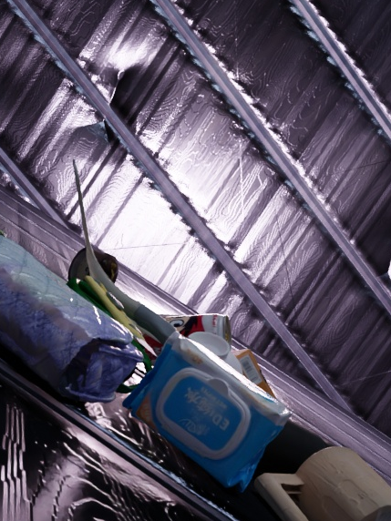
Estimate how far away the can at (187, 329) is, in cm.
104.3
